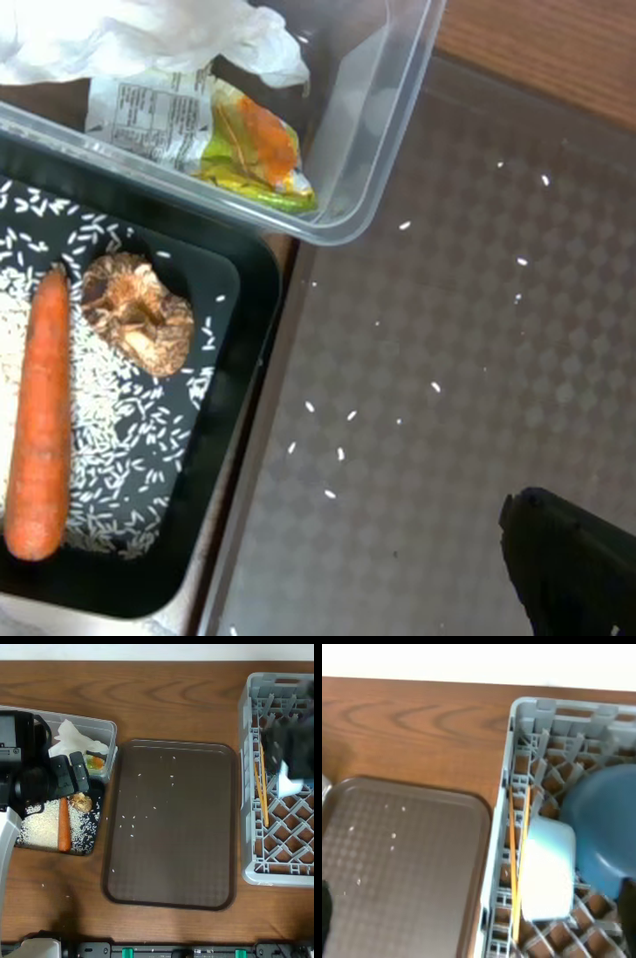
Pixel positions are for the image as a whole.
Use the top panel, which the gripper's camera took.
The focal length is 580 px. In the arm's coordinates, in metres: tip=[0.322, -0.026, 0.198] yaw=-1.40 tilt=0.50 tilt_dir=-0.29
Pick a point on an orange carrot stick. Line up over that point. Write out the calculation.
Orange carrot stick: at (34, 416)
Going straight down, the gripper lands at: (136, 378)
Gap right in the image: about -0.048 m
Gap up in the image: about -0.014 m
Image right, in the arm's axes = (cos(yaw), sin(yaw)) = (cos(-1.40), sin(-1.40)) = (0.170, -0.985)
Image up, in the arm's axes = (-sin(yaw), cos(yaw)) = (0.985, 0.170)
Move = gap right * image right + gap up * image up = -0.048 * (0.170, -0.985) + (-0.014) * (0.985, 0.170) = (-0.022, 0.045) m
New position = tip + move = (0.322, -0.026) + (-0.022, 0.045) = (0.300, 0.019) m
Distance to move = sqrt((-0.022)^2 + 0.045^2) = 0.050 m
Lined up already (within 0.02 m)? 0.050 >= 0.02, so no
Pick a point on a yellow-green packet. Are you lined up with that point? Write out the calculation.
Yellow-green packet: at (233, 137)
Going straight down, the gripper lands at: (136, 378)
Gap right in the image: about 0.038 m
Gap up in the image: about 0.113 m
Image right, in the arm's axes = (cos(yaw), sin(yaw)) = (cos(-1.40), sin(-1.40)) = (0.170, -0.985)
Image up, in the arm's axes = (-sin(yaw), cos(yaw)) = (0.985, 0.170)
Move = gap right * image right + gap up * image up = 0.038 * (0.170, -0.985) + 0.113 * (0.985, 0.170) = (0.118, -0.018) m
New position = tip + move = (0.322, -0.026) + (0.118, -0.018) = (0.440, -0.044) m
Distance to move = sqrt(0.118^2 + (-0.018)^2) = 0.119 m
Lined up (within 0.02 m)? 0.119 >= 0.02, so no
